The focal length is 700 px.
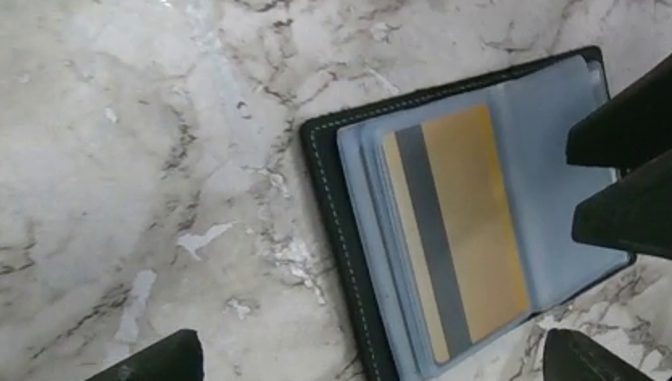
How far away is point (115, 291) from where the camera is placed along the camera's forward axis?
20.9 centimetres

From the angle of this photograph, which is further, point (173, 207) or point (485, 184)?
point (485, 184)

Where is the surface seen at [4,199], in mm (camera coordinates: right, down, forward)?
(-88, 3, 196)

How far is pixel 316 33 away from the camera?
0.799 feet

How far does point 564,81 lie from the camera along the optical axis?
0.950 ft

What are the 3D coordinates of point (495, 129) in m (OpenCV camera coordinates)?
(0.062, -0.023, 0.269)

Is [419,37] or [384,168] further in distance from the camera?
[419,37]

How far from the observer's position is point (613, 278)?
1.058ft

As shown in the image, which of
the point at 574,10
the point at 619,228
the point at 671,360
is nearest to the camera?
the point at 619,228

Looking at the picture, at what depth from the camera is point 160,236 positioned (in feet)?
0.709

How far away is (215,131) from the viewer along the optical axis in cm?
22.5

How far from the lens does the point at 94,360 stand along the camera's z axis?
8.10 inches

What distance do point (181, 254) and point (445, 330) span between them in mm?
99

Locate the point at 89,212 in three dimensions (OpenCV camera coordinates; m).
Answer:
(-0.069, 0.007, 0.206)

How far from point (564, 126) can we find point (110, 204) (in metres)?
0.182

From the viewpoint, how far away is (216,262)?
0.224 m

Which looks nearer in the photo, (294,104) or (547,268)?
(294,104)

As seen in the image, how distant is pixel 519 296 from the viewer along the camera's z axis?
275mm

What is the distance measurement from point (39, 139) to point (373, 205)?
0.338 feet

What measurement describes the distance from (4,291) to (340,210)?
0.102 metres

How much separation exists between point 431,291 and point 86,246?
0.116 meters

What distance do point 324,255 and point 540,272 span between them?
9.8cm

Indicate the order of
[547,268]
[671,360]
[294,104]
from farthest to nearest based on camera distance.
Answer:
[671,360]
[547,268]
[294,104]
